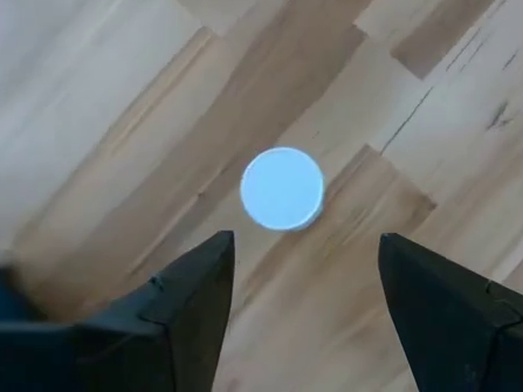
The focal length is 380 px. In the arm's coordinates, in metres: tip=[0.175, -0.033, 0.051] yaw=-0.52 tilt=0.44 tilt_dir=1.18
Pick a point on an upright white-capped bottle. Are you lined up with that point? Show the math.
Upright white-capped bottle: pixel (282, 187)
Spot straight below the gripper: (311, 236)
Gap right in the picture ≈ -0.010 m
Gap up in the picture ≈ 0.020 m
Picture right, in the arm's axes = (cos(yaw), sin(yaw)) = (cos(-0.52), sin(-0.52)) = (0.868, -0.497)
Picture up, in the arm's axes = (-sin(yaw), cos(yaw)) = (0.497, 0.868)
Move = gap right × picture right + gap up × picture up = -0.010 × (0.868, -0.497) + 0.020 × (0.497, 0.868) = (0.001, 0.022) m
New position = tip + move = (0.175, -0.033) + (0.001, 0.022) = (0.176, -0.011) m
Length of the move = √(0.001² + 0.022²) = 0.022 m
Lined up (within 0.02 m)? 0.022 ≥ 0.02, so no
